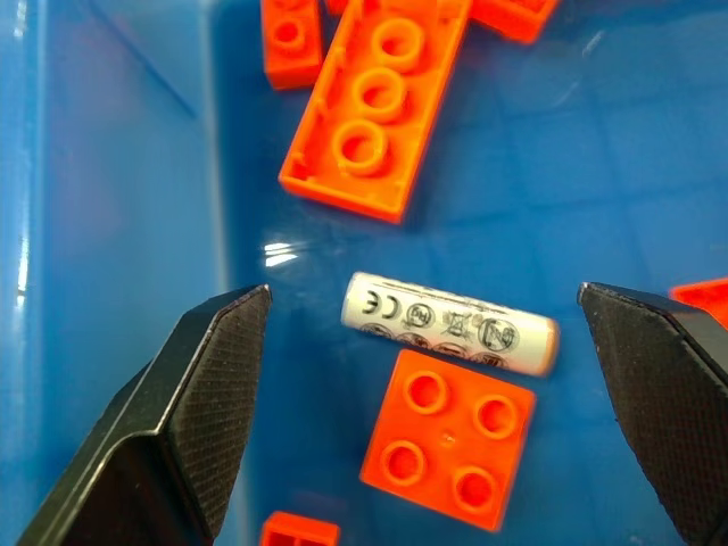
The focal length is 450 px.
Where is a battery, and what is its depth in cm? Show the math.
Location: (469, 329)
Edge pixels: (345, 298), (556, 352)
Size in pixels = sqrt((556 - 345)**2 + (352 - 298)**2) = 218 px
Physical size ~ 5.3 cm
Depth = focal length * physical size / size in pixels = 450 * 5.3 / 218 = 10.9 cm
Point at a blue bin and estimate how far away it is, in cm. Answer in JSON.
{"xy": [575, 167], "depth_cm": 12.3}
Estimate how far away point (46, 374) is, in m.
0.070
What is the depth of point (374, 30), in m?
0.118
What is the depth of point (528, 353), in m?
0.105
